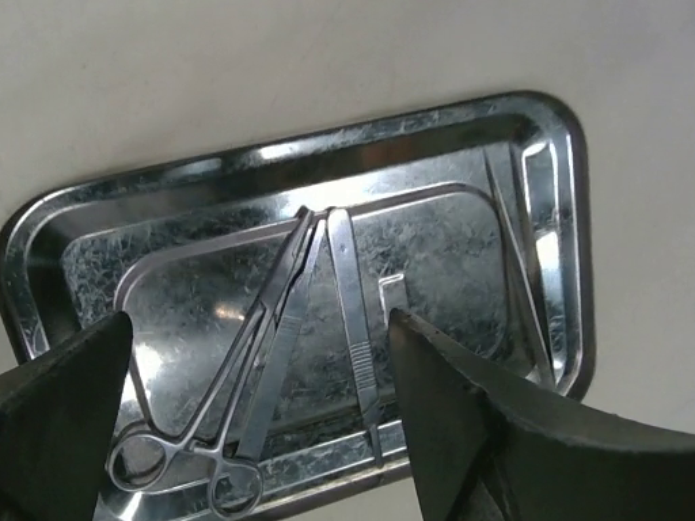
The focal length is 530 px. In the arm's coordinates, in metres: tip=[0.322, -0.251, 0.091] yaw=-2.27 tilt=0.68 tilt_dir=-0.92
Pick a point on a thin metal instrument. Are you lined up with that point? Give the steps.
Thin metal instrument: at (340, 225)
Spot straight below the gripper: (237, 259)
Offset right in the picture ≈ 0.043 m
Offset up in the picture ≈ 0.013 m
Picture right, in the arm's axes = (cos(yaw), sin(yaw)) = (cos(-2.27), sin(-2.27)) = (-0.644, -0.765)
Picture up, in the arm's axes = (-sin(yaw), cos(yaw)) = (0.765, -0.644)
Move = offset right * picture right + offset up * picture up = 0.043 * (-0.644, -0.765) + 0.013 * (0.765, -0.644) = (-0.018, -0.041) m
Target = tip + move = (0.322, -0.251) + (-0.018, -0.041) = (0.304, -0.292) m
Distance to move = sqrt((-0.018)^2 + (-0.041)^2) = 0.045 m
Lined up (within 0.02 m)? 0.045 >= 0.02, so no
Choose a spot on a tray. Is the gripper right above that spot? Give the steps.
Tray: at (170, 244)
Spot straight below the gripper: (237, 259)
Offset right in the picture ≈ -0.026 m
Offset up in the picture ≈ 0.007 m
Picture right, in the arm's axes = (cos(yaw), sin(yaw)) = (cos(-2.27), sin(-2.27)) = (-0.644, -0.765)
Picture up, in the arm's axes = (-sin(yaw), cos(yaw)) = (0.765, -0.644)
Move = offset right * picture right + offset up * picture up = -0.026 * (-0.644, -0.765) + 0.007 * (0.765, -0.644) = (0.022, 0.015) m
Target = tip + move = (0.322, -0.251) + (0.022, 0.015) = (0.344, -0.236) m
Distance to move = sqrt(0.022^2 + 0.015^2) = 0.027 m
Lined up (within 0.02 m)? 0.027 >= 0.02, so no
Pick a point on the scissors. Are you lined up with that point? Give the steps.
Scissors: at (236, 472)
Spot straight below the gripper: (237, 259)
Offset right in the picture ≈ -0.001 m
Offset up in the picture ≈ -0.097 m
Picture right, in the arm's axes = (cos(yaw), sin(yaw)) = (cos(-2.27), sin(-2.27)) = (-0.644, -0.765)
Picture up, in the arm's axes = (-sin(yaw), cos(yaw)) = (0.765, -0.644)
Move = offset right * picture right + offset up * picture up = -0.001 * (-0.644, -0.765) + (-0.097) * (0.765, -0.644) = (-0.074, 0.063) m
Target = tip + move = (0.322, -0.251) + (-0.074, 0.063) = (0.248, -0.188) m
Distance to move = sqrt((-0.074)^2 + 0.063^2) = 0.097 m
Lined up (within 0.02 m)? 0.097 >= 0.02, so no
